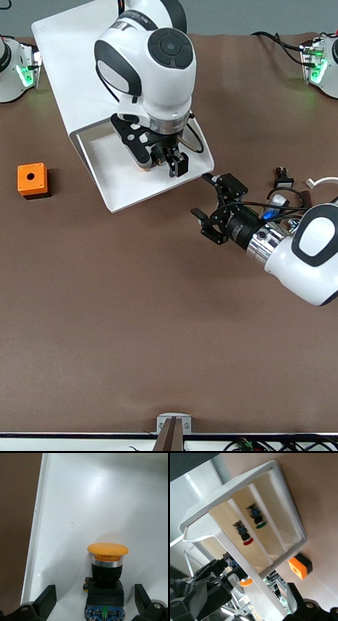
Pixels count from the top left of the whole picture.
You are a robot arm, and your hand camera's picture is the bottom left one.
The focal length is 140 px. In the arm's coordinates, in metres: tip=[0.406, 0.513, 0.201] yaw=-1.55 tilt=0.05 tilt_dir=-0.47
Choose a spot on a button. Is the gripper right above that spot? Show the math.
Button: at (106, 573)
Going straight down, the gripper lands at: (95, 586)
Gap right in the picture ≈ 0.013 m
Gap up in the picture ≈ 0.026 m
Picture right, in the arm's axes = (cos(yaw), sin(yaw)) = (cos(-1.55), sin(-1.55)) = (0.021, -1.000)
Picture up, in the arm's axes = (-sin(yaw), cos(yaw)) = (1.000, 0.021)
Move = gap right × picture right + gap up × picture up = 0.013 × (0.021, -1.000) + 0.026 × (1.000, 0.021) = (0.026, -0.012) m
Goal = tip + move = (0.406, 0.513) + (0.026, -0.012) = (0.432, 0.501) m
Distance to move = √(0.026² + (-0.012)²) = 0.029 m
Lined up (within 0.02 m)? 0.029 ≥ 0.02, so no
